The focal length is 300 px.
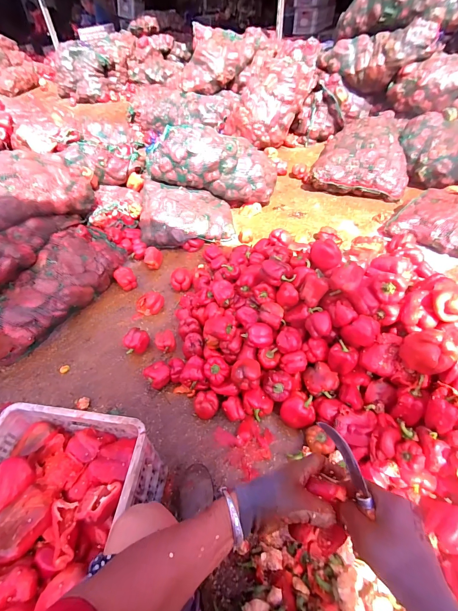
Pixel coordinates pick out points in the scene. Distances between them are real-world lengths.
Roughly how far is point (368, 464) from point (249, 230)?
1.203 meters

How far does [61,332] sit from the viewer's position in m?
1.243

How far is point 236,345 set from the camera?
1014 millimetres

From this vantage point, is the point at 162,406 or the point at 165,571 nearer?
the point at 165,571

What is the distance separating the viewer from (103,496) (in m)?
0.567

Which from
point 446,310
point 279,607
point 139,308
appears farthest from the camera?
point 139,308

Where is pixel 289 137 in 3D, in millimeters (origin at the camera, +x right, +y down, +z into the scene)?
(481, -1358, 2546)

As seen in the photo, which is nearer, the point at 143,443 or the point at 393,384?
the point at 143,443

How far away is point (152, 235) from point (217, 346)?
2.575 feet

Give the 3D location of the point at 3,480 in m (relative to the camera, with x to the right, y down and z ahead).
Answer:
(-0.488, 0.378, 0.604)

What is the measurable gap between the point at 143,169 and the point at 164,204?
0.371 metres

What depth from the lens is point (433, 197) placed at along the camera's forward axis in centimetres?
175.2

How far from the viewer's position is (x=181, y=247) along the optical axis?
5.222 feet

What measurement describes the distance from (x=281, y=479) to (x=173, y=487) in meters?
0.578

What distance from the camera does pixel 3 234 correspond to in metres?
1.177

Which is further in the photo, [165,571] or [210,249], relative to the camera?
[210,249]

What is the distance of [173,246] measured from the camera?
5.215ft

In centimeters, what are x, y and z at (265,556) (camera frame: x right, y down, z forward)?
(8.2, 58.4, 68.4)

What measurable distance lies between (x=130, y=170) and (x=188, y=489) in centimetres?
163.9

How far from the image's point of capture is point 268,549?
696 mm

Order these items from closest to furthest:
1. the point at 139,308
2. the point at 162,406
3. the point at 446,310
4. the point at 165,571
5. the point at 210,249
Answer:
the point at 165,571 < the point at 446,310 < the point at 162,406 < the point at 139,308 < the point at 210,249

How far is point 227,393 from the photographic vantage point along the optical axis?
0.955 m

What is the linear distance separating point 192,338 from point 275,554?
2.182 feet
